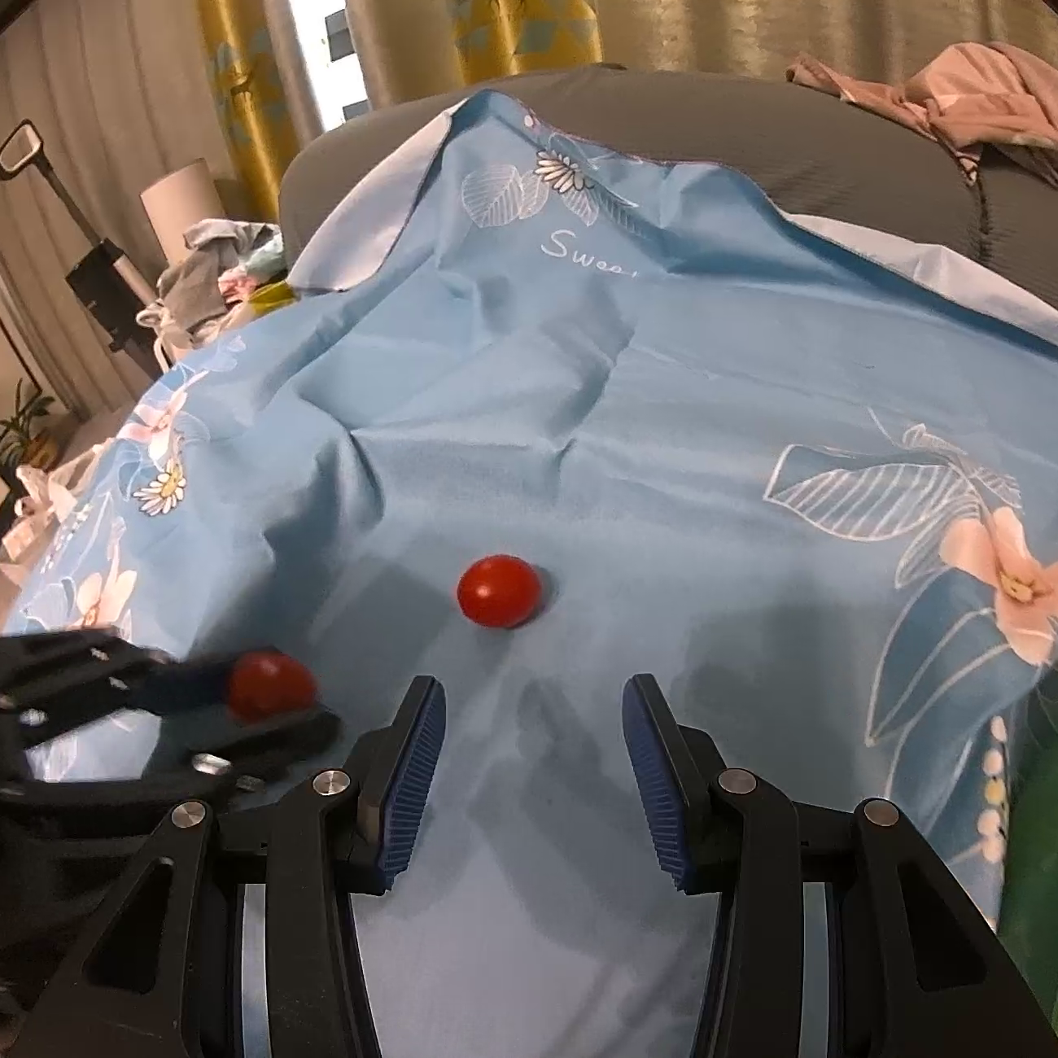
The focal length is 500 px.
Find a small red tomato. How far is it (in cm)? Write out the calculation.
Position in the image: (497, 592)
Opposite edges: (456, 591), (542, 591)
Span in pixels = 542 - 456 = 86 px
Actual span ≈ 3.0 cm
Depth = focal length × actual span / span in pixels = 500 × 3.0 / 86 = 17.4 cm
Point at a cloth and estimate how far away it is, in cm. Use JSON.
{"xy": [764, 465], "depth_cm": 18.0}
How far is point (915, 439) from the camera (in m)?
0.210
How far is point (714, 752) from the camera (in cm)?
8.8
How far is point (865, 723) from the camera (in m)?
0.140
